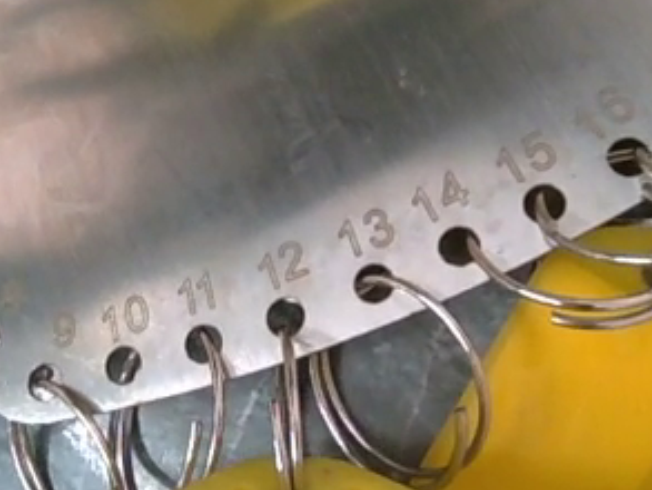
In three-dimensional space, how far apart are pixel [606, 415] and pixel [156, 208], in meters? ~0.054 metres
depth from camera for pixel [65, 30]
Measure in meters. ~0.112 metres
Does the gap between the lens and pixel [156, 208] exceed 0.2 metres? True or false? false
